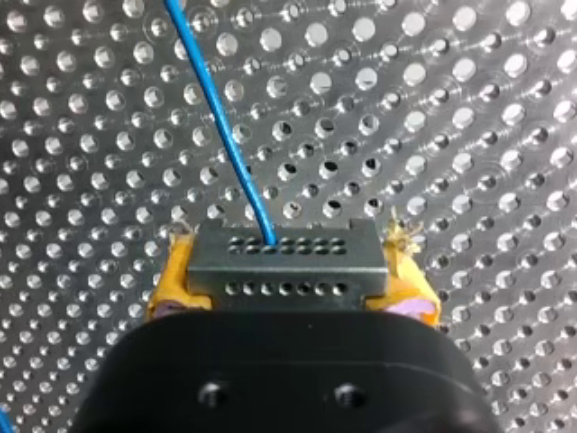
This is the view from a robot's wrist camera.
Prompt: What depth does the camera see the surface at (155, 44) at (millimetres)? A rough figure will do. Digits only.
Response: 249

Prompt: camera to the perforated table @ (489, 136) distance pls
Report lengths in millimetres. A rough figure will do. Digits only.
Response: 238

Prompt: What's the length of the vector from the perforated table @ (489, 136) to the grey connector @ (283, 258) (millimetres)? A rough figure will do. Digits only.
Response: 156

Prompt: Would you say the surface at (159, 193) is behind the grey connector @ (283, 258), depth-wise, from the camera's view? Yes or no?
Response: Yes

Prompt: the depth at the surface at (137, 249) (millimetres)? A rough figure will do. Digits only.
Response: 295

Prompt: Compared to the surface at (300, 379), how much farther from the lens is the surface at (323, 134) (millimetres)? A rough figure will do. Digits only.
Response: 175

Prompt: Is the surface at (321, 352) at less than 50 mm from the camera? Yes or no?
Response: No

